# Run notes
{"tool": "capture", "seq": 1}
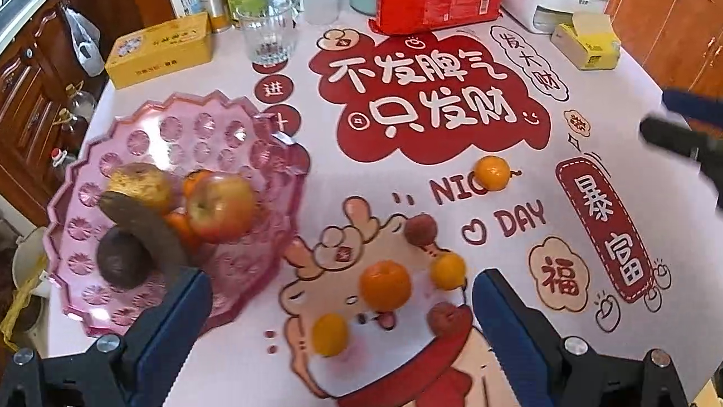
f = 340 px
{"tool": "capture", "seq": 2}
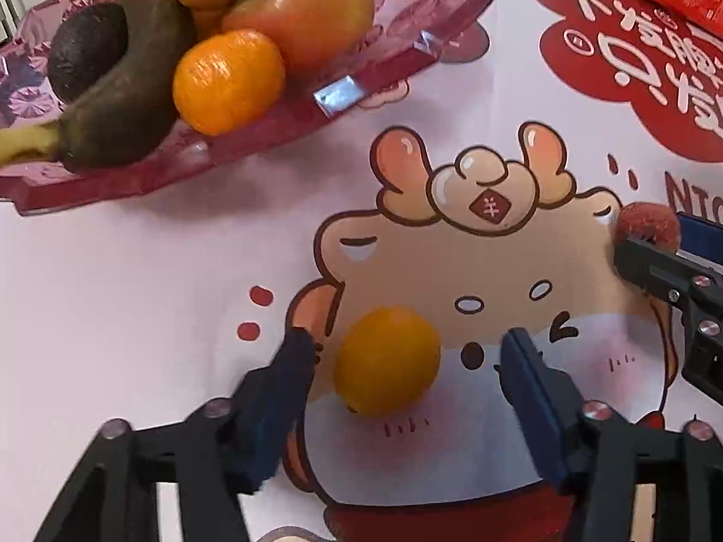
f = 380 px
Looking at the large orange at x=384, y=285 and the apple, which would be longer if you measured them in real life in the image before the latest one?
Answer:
the apple
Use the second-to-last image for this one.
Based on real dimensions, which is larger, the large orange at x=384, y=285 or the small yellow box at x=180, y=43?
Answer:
the small yellow box
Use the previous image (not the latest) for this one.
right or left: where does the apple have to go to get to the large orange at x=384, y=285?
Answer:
right
